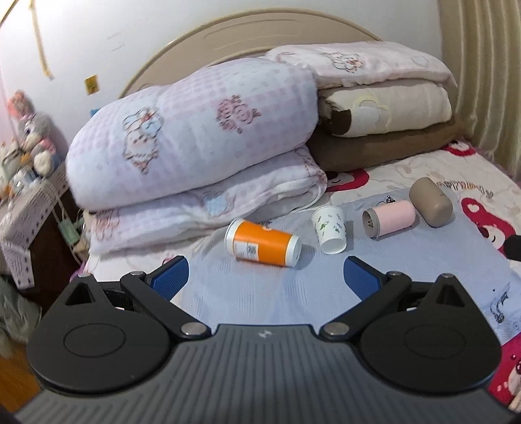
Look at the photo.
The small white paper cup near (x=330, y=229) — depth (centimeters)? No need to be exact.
Roughly 45 centimeters.

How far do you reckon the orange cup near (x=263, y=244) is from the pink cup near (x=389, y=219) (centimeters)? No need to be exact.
roughly 26 centimeters

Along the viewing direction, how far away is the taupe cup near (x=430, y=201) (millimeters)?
Roughly 435 millimeters.

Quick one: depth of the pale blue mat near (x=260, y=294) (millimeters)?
That's 420 millimeters.

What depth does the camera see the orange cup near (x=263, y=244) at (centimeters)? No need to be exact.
Somewhere near 44 centimeters.

